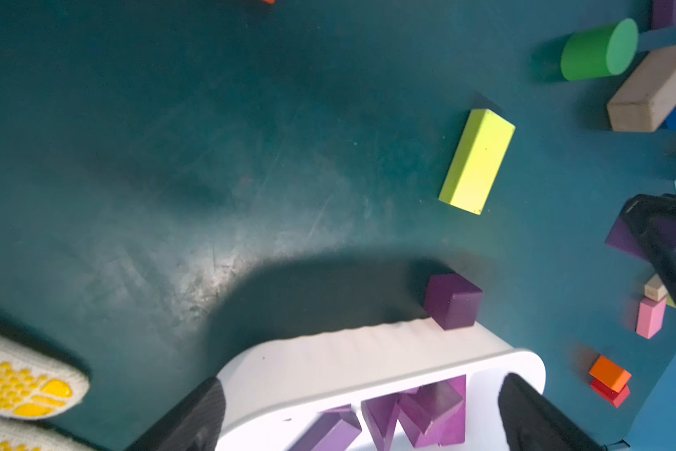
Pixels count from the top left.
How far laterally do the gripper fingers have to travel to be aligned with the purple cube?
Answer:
Maybe 6.5 cm right.
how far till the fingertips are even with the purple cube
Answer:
Still 9.0 cm.
